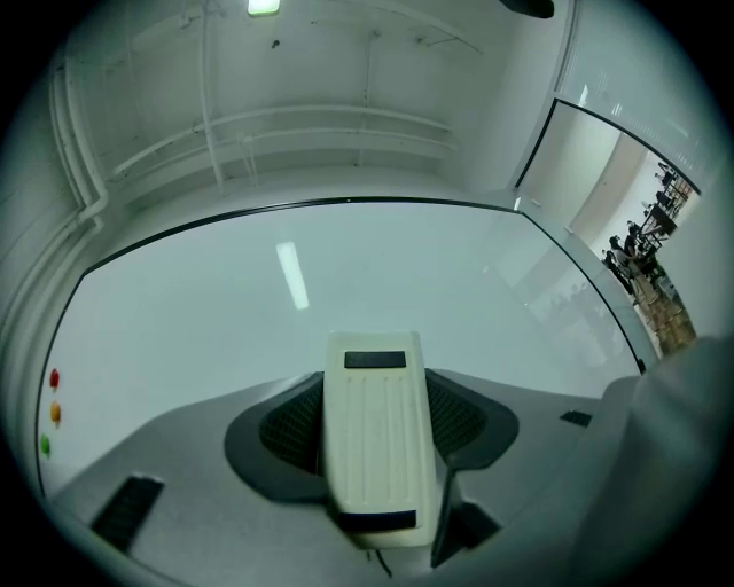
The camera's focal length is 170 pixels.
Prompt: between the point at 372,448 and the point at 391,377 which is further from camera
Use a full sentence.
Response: Of the point at 372,448 and the point at 391,377, the one sitting further away is the point at 391,377.

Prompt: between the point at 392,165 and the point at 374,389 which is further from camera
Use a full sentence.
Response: Of the point at 392,165 and the point at 374,389, the one sitting further away is the point at 392,165.

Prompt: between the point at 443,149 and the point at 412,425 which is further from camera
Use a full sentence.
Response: Of the point at 443,149 and the point at 412,425, the one sitting further away is the point at 443,149.

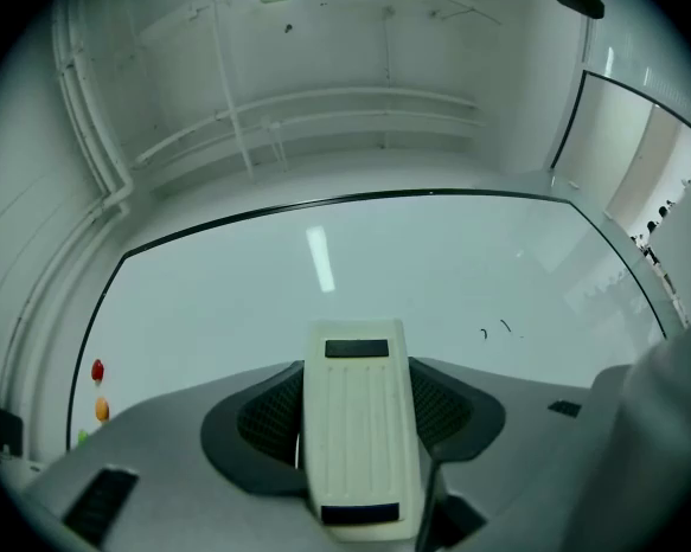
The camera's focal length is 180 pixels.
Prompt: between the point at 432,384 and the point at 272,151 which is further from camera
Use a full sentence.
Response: Of the point at 432,384 and the point at 272,151, the one sitting further away is the point at 272,151.

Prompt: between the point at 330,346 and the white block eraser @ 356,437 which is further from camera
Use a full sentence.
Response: Of the point at 330,346 and the white block eraser @ 356,437, the one sitting further away is the point at 330,346.

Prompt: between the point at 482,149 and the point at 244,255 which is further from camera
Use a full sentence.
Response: Of the point at 482,149 and the point at 244,255, the one sitting further away is the point at 482,149.

